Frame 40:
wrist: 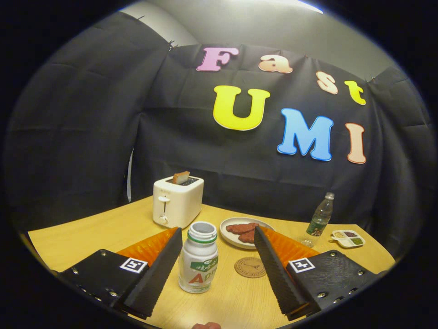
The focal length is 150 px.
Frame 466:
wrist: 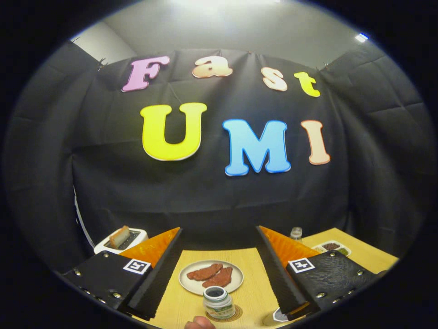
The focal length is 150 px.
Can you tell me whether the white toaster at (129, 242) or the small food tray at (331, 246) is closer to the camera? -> white toaster
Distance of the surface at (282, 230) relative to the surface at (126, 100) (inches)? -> 44.6
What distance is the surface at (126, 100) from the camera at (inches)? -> 23.8
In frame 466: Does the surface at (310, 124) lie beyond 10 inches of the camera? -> yes
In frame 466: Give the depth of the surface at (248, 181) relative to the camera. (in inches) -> 25.8
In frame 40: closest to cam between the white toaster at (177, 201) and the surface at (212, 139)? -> white toaster at (177, 201)
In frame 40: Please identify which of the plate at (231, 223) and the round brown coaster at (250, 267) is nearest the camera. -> round brown coaster
